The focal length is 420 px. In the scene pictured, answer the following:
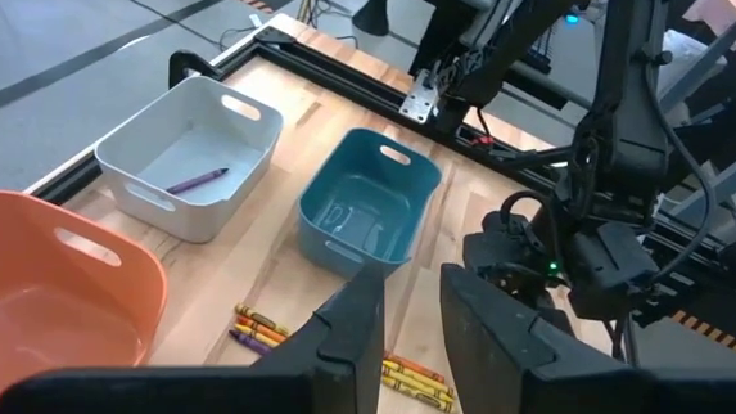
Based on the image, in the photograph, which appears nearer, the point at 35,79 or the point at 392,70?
the point at 392,70

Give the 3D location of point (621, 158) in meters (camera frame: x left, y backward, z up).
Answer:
(-0.216, -0.349, 0.041)

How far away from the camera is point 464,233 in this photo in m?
0.635

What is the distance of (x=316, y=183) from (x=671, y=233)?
70.6cm

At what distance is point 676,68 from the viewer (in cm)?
305.2

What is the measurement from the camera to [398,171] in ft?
2.009

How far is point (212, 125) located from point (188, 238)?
192mm

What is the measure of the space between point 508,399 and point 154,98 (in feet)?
6.652

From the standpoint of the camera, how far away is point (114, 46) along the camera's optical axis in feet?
6.321

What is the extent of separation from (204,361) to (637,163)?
1.435 feet

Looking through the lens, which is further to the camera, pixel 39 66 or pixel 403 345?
pixel 39 66

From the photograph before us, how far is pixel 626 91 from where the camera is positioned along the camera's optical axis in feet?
1.185

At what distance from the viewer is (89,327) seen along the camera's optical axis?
0.389 m

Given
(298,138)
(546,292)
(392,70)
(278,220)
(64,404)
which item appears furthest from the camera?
(392,70)

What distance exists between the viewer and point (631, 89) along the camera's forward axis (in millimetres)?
363

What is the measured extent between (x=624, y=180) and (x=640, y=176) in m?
0.013

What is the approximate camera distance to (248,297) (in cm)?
46.2

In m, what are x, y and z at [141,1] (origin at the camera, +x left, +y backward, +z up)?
(1.198, -2.210, 1.086)

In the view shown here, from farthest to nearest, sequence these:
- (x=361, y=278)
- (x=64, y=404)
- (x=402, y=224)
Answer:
(x=402, y=224) → (x=361, y=278) → (x=64, y=404)

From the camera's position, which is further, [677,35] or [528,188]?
[677,35]

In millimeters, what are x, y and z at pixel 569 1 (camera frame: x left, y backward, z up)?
(-240, -486, 244)

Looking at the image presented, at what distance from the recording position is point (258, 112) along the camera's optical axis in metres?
0.557

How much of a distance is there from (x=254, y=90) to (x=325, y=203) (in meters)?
0.259
